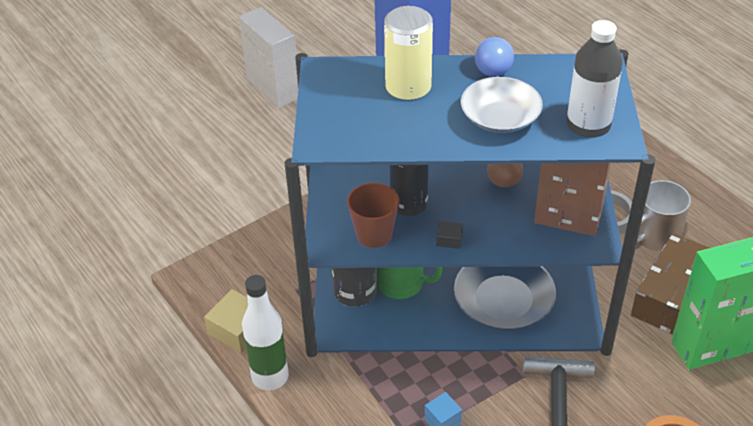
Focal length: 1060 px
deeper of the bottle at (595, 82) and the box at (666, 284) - the box
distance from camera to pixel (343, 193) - 5.6 feet
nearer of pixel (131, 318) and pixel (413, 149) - pixel (413, 149)
